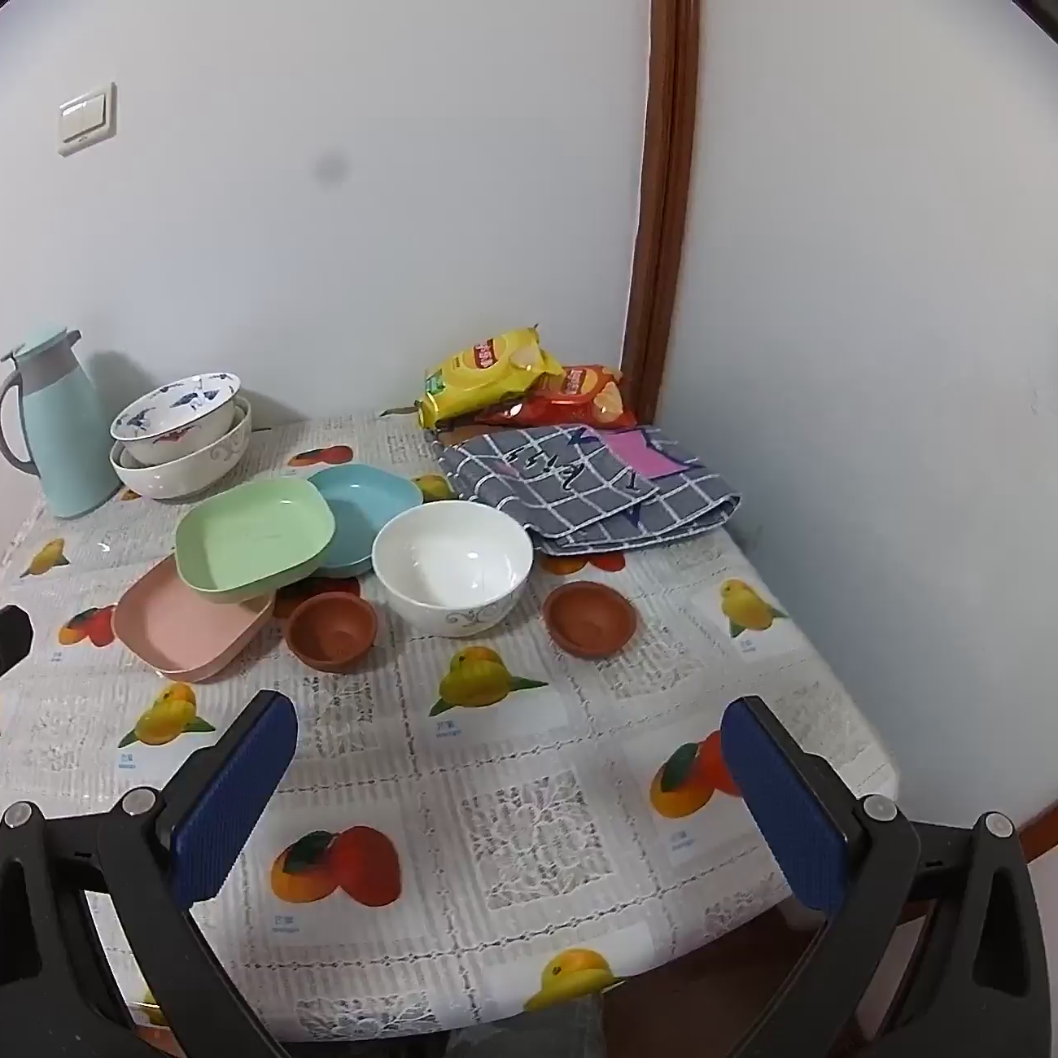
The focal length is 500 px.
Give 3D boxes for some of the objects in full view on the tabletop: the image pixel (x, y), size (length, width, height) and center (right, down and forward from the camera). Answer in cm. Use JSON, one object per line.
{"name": "small brown clay bowl", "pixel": [328, 631], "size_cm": [6.7, 6.6, 2.4], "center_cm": [-14.9, 8.2, 35.2]}
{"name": "small brown clay bowl", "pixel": [588, 619], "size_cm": [6.8, 6.2, 2.0], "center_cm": [4.7, 7.3, 38.6]}
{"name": "white bowl", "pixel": [454, 568], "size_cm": [12.2, 12.2, 5.4], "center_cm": [-6.0, 3.7, 39.2]}

